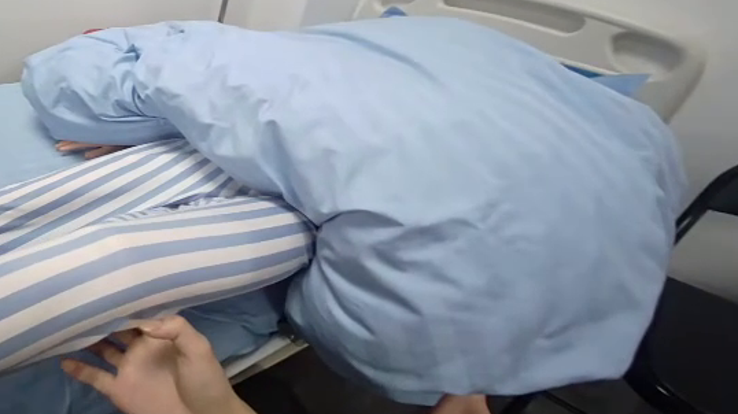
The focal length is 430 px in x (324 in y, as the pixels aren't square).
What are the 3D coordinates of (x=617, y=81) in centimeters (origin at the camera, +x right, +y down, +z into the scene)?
(46.4, -34.3, 107.2)

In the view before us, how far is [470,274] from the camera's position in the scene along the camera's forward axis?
0.495 metres

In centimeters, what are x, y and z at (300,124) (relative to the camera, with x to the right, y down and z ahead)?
(-6.4, -11.3, 47.2)

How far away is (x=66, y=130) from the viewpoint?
68.9cm

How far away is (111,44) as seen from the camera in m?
0.596

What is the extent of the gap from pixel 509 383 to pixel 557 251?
15.9cm

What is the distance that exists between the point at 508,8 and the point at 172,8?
1044 mm

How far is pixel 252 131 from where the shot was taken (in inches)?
19.55

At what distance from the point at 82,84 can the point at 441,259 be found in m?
0.573

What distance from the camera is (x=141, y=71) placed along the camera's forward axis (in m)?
0.543

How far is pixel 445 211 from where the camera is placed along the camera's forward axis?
1.554ft

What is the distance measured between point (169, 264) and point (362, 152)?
24.3 cm

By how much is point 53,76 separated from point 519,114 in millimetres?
675

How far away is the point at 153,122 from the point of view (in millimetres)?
620

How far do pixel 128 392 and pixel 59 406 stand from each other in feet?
0.567

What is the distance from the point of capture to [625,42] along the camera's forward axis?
1.342 meters

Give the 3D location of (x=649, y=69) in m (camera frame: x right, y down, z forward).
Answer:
(0.648, -0.467, 1.347)

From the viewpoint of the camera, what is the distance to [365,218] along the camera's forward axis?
18.27 inches
